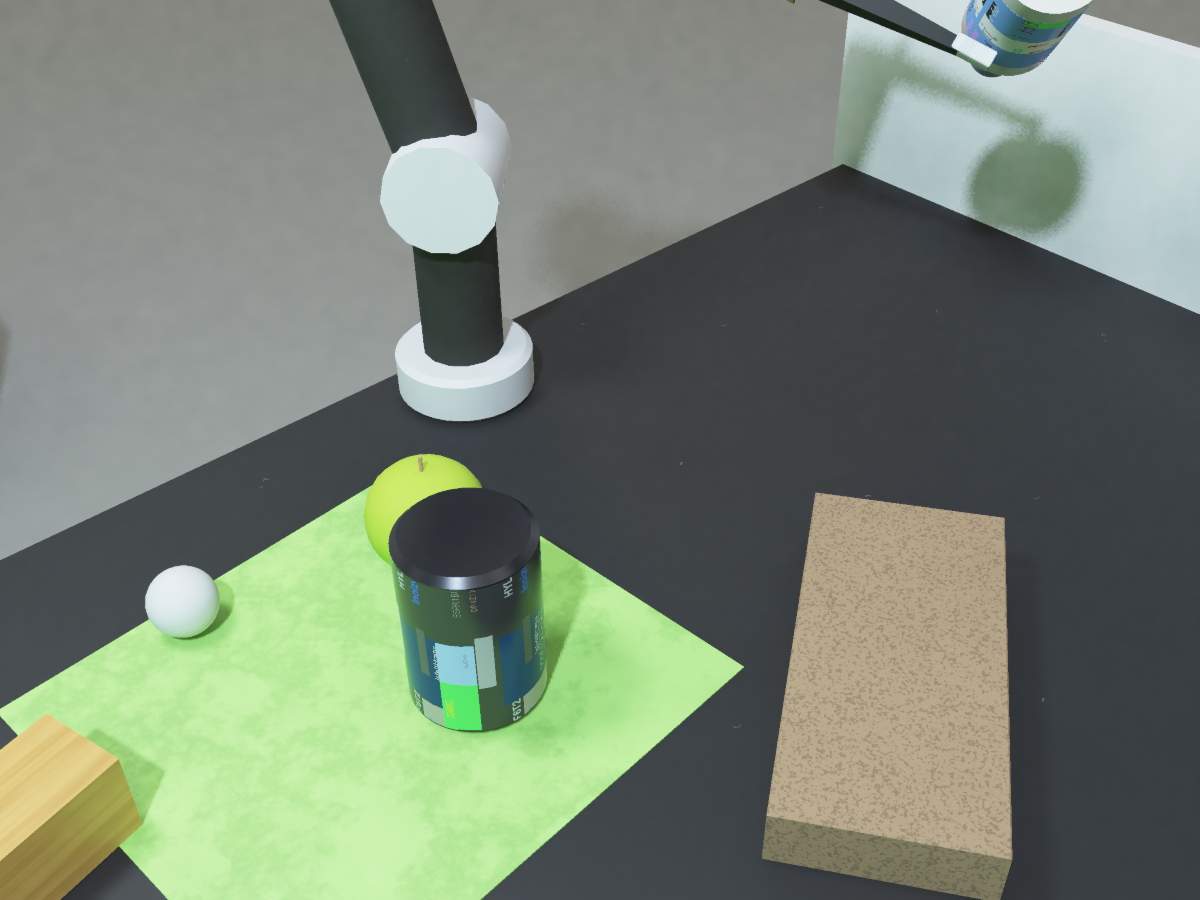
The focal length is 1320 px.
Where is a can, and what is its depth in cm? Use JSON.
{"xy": [470, 607], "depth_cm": 62.3}
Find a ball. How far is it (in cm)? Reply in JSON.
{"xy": [182, 601], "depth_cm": 71.5}
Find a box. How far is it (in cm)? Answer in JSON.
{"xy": [897, 702], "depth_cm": 65.3}
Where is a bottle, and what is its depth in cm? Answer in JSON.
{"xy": [1020, 30], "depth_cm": 70.4}
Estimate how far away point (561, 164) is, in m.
2.63
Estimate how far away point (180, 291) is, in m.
2.26
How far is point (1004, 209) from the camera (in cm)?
108.7
